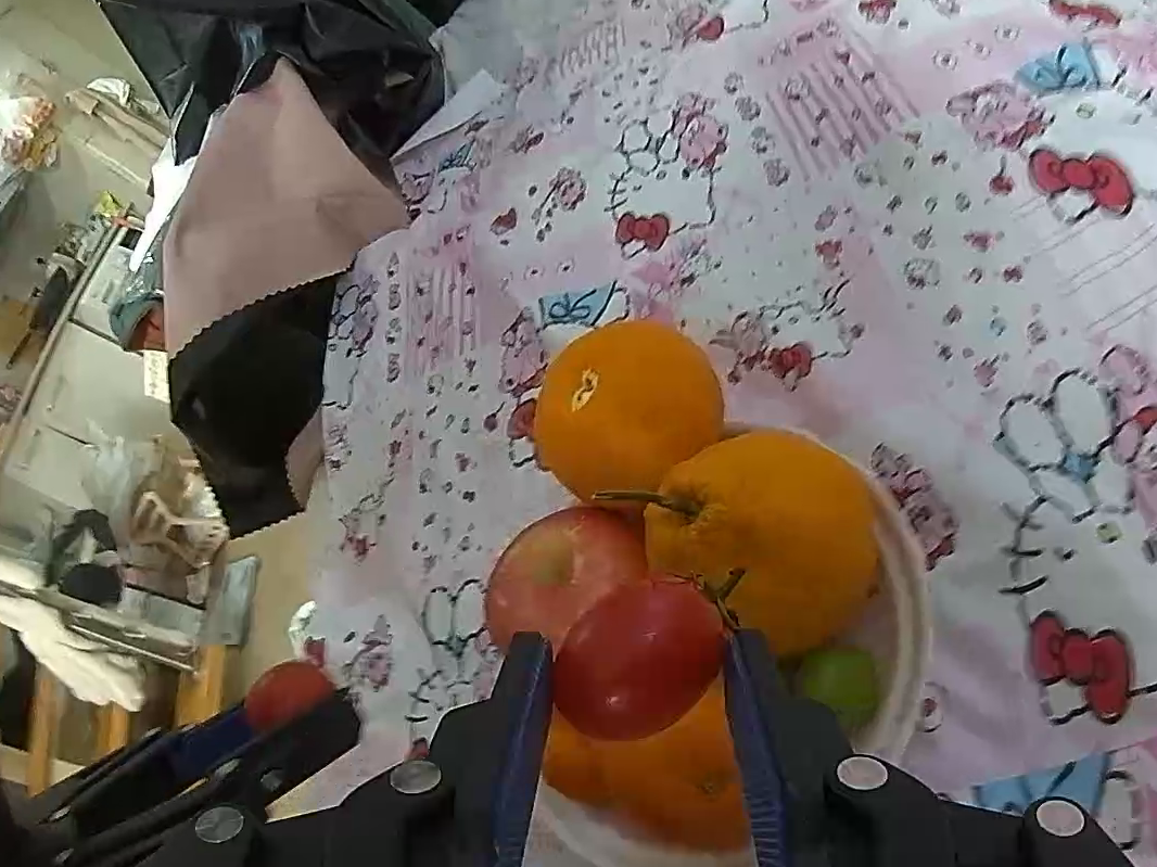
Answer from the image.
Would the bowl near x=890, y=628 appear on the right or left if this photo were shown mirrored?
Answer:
left
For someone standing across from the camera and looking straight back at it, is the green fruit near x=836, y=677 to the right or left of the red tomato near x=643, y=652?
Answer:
left
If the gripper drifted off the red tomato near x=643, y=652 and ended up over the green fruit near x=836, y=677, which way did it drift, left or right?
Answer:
right
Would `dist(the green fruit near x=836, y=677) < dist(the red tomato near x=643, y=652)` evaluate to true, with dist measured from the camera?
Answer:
no
